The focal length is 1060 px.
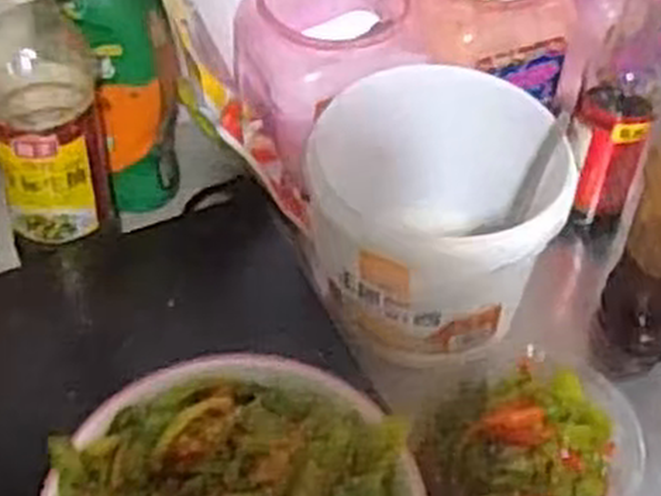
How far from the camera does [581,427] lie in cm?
67.7

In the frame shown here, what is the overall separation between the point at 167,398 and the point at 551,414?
9.47 inches

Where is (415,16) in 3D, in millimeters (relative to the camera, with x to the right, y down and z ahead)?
(66, -180, 809)

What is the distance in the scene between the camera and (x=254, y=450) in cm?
56.0

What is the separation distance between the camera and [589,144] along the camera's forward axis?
0.777 meters

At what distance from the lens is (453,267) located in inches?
26.22

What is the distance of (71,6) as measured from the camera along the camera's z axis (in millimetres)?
688

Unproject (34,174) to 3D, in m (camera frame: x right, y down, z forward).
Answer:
(-0.192, -0.049, 0.695)

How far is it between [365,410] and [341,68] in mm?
300

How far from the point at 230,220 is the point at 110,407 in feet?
0.754

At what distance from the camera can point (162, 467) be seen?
1.858 feet

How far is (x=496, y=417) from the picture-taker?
2.193ft

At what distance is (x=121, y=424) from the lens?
589mm

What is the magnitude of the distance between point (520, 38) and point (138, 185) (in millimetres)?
318

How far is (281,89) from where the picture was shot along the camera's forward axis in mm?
802

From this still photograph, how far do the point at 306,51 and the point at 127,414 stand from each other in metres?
0.315

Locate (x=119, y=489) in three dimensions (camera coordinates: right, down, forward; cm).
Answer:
(-10.8, 12.3, 56.2)
